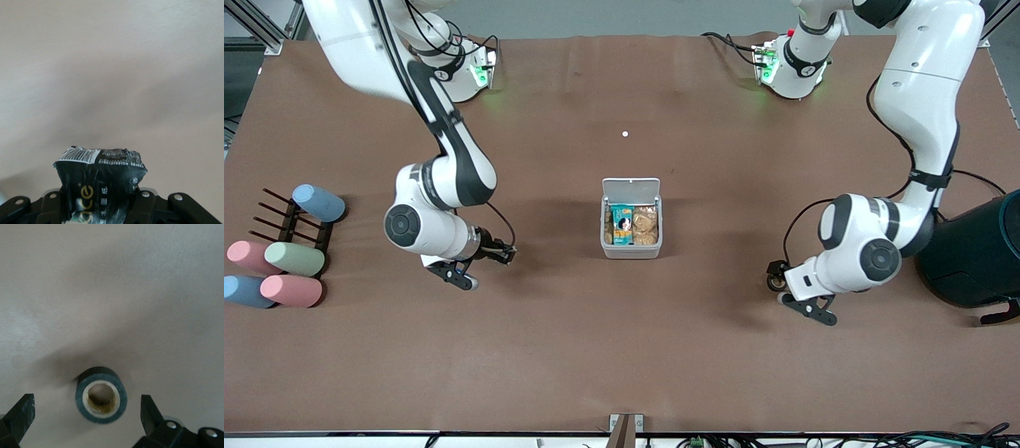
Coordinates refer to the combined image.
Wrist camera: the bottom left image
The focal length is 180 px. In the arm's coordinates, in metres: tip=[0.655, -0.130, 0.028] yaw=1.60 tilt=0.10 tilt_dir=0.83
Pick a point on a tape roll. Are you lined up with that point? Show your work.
Tape roll: at (101, 395)
Where the gripper would land: (87, 399)
Gap right in the picture ≈ 0.015 m
Gap up in the picture ≈ -0.004 m
Picture right, in the arm's axes = (cos(yaw), sin(yaw)) = (cos(1.60), sin(1.60)) = (-0.029, 1.000)
Picture up, in the arm's axes = (-sin(yaw), cos(yaw)) = (-1.000, -0.029)
Move = gap right × picture right + gap up × picture up = 0.015 × (-0.029, 1.000) + (-0.004) × (-1.000, -0.029) = (0.004, 0.015) m
New position = tip + move = (0.655, -0.130) + (0.004, 0.015) = (0.659, -0.115) m
Length of the move = √(0.004² + 0.015²) = 0.016 m
Lined up (within 0.02 m)? 0.016 < 0.02, so yes
